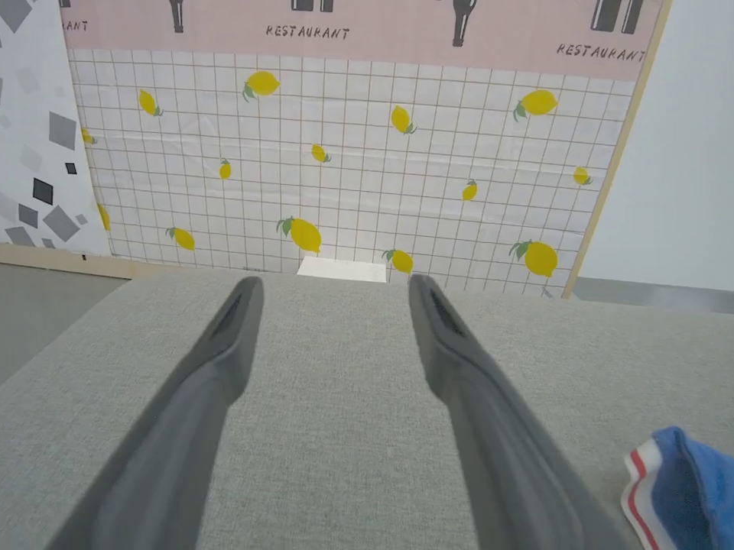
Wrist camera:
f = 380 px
**Next: the tiled lemon-print wall panel at (339, 161) or the spot at (333, 499), which is closer to the camera?**
That would be the spot at (333, 499).

**Find the depth of the spot at (211, 530).**
It's about 19.8 cm away.

**Between the spot at (160, 123) and the tiled lemon-print wall panel at (339, 161), how far is it?**
Somewhere around 44.4 cm.

**Judging by depth only, is the spot at (618, 263) nearer to the viewer than the spot at (228, 476)? (yes/no)**
No.

**Does the gap between the lens and the spot at (604, 395) exceed 43 cm? (yes/no)**
No.

**nearer the camera? the spot at (160, 123) or the spot at (66, 418)**
Closer: the spot at (66, 418)

